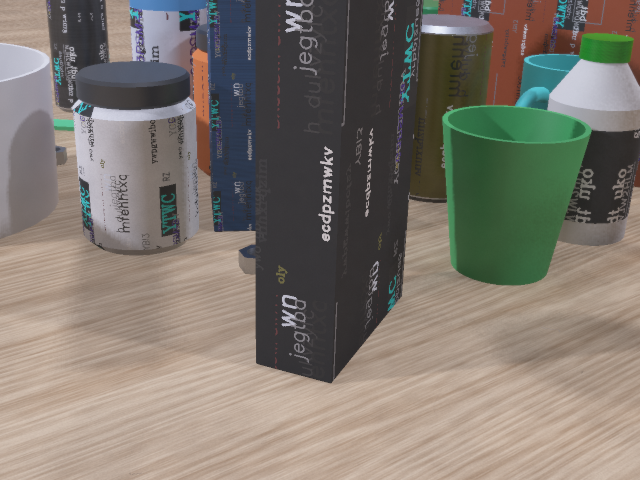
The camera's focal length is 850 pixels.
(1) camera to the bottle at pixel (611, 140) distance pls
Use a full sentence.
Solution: The bottle at pixel (611, 140) appears at a camera distance of 507 mm.
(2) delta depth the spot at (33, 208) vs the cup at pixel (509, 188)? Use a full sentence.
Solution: The spot at (33, 208) sits deeper in the scene than the cup at pixel (509, 188), by 89 mm.
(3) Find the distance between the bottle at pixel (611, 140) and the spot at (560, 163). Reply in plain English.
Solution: Straight-line distance, the bottle at pixel (611, 140) to the spot at (560, 163): 84 mm.
